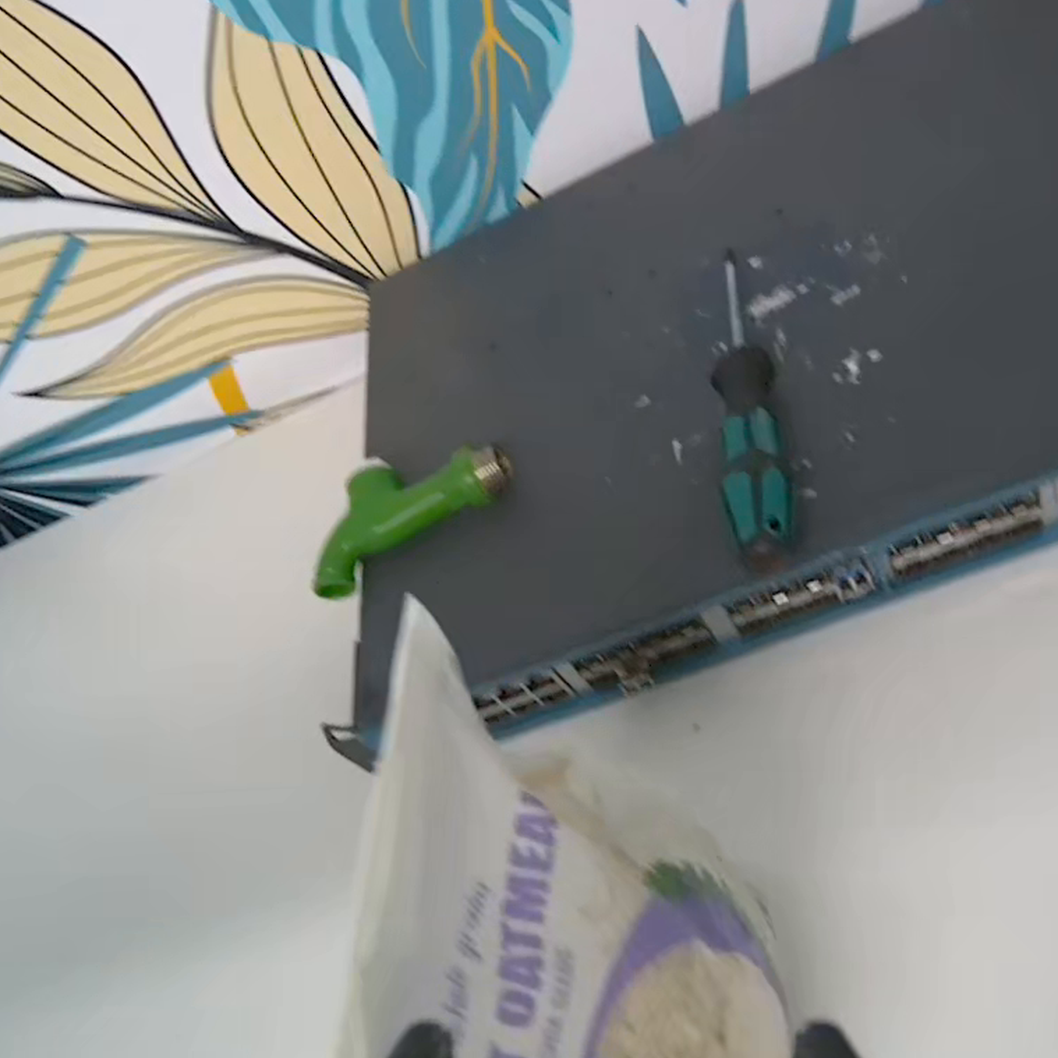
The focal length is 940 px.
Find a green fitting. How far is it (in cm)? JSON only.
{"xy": [402, 510], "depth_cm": 43.7}
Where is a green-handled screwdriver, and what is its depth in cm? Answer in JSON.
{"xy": [745, 371], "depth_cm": 39.1}
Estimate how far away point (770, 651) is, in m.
0.398
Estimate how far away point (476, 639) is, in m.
0.406
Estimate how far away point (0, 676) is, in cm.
60.8
